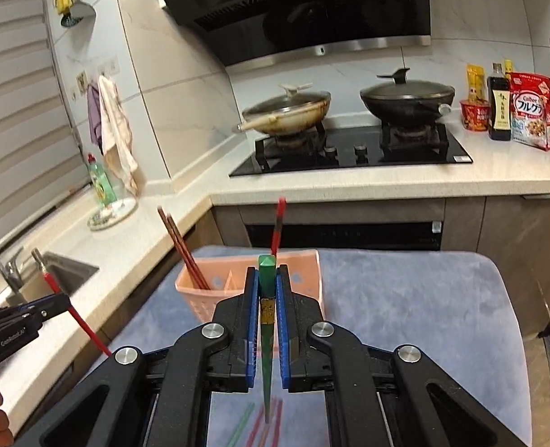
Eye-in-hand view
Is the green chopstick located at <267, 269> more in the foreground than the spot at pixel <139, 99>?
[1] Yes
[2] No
[1] Yes
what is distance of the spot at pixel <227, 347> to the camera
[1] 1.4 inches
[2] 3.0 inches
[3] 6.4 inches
[2] 3.0 inches
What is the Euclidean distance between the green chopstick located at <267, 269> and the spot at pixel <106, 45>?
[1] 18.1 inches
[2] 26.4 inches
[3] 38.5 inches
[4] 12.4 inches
[3] 38.5 inches
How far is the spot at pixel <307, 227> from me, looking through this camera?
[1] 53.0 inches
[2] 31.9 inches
[2] 31.9 inches
